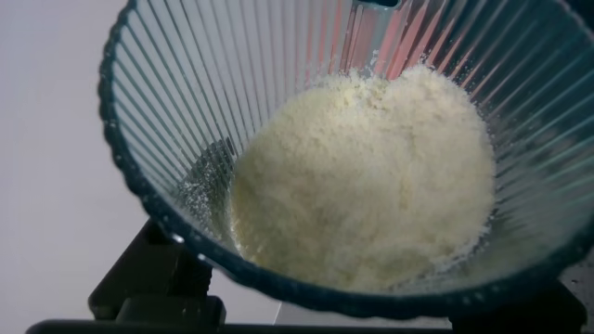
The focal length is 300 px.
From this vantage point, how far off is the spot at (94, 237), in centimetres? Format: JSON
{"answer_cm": 28.6}
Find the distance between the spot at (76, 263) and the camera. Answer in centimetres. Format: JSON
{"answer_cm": 28.2}
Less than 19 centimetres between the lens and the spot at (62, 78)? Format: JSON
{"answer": false}
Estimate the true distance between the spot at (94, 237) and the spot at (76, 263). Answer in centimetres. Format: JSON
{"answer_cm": 2.9}
